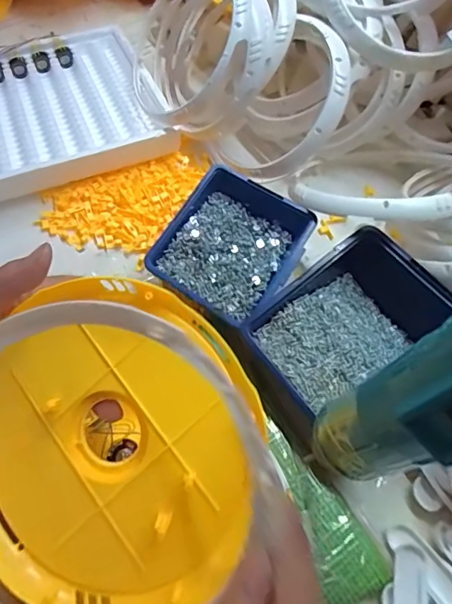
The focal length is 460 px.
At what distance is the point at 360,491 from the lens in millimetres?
444

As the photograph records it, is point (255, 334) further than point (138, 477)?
Yes

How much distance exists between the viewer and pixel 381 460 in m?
0.217

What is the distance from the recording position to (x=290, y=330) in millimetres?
438

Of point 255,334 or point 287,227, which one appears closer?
point 255,334

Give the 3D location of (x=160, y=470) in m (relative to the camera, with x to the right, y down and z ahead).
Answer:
(-0.043, 0.092, 0.291)

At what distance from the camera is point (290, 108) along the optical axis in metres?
0.514

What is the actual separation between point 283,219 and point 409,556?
28.9 cm

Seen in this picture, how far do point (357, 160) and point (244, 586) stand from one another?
17.69 inches

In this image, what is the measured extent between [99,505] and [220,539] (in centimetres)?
7.1

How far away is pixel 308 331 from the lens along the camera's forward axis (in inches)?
17.33

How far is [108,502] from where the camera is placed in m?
0.291

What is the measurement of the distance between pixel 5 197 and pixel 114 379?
293mm

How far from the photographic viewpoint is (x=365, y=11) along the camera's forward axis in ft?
1.460

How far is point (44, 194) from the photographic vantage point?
1.591ft

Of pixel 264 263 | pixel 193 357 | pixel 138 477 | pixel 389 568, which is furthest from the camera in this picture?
pixel 264 263

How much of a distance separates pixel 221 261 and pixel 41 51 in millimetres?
403

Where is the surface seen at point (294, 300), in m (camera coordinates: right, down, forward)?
(0.057, -0.010, 0.443)

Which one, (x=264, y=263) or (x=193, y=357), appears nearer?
(x=193, y=357)

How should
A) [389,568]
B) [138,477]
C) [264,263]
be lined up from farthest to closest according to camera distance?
[264,263] > [389,568] > [138,477]

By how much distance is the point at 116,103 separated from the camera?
0.662 m

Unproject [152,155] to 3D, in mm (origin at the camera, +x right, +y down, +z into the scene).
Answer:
(-88, -177, 507)

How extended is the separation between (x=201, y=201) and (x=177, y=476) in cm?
27.7
